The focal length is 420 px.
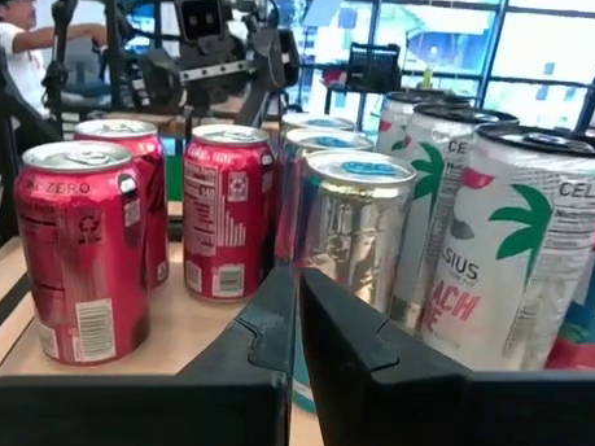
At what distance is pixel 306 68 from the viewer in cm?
386.1

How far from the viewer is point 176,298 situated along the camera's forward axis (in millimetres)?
310

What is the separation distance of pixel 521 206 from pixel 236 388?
16.5 cm

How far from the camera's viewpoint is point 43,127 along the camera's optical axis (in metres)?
0.63

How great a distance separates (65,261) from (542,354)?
23.1cm

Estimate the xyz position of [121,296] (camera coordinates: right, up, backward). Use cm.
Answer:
(-9.8, -4.1, -22.7)

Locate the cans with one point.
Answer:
[86,246]

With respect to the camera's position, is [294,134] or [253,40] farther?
[253,40]

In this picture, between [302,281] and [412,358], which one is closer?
[412,358]

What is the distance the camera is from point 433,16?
3898 mm

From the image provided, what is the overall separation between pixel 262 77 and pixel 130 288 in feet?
0.90

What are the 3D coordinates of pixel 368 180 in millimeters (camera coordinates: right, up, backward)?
(29, 18, -178)

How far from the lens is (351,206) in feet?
0.59

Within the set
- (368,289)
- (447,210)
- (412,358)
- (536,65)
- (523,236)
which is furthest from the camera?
(536,65)

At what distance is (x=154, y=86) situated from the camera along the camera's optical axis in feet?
1.32

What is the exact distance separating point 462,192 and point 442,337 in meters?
0.07

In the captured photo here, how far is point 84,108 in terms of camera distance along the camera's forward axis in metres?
1.58

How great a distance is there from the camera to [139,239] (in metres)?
0.23
